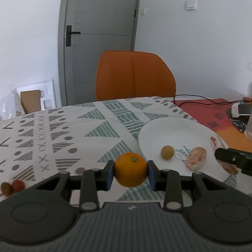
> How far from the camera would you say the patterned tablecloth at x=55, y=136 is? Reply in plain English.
Around 12.0 in.
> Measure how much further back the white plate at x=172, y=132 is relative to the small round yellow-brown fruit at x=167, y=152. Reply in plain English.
The white plate at x=172, y=132 is farther by 2.6 in.
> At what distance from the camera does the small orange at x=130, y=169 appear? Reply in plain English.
Roughly 4.9 in from the viewpoint.
